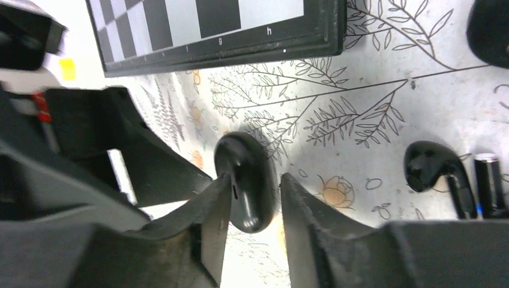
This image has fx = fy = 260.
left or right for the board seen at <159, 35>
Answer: left
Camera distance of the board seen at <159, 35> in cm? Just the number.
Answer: 18.1
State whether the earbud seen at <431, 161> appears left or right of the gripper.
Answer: right
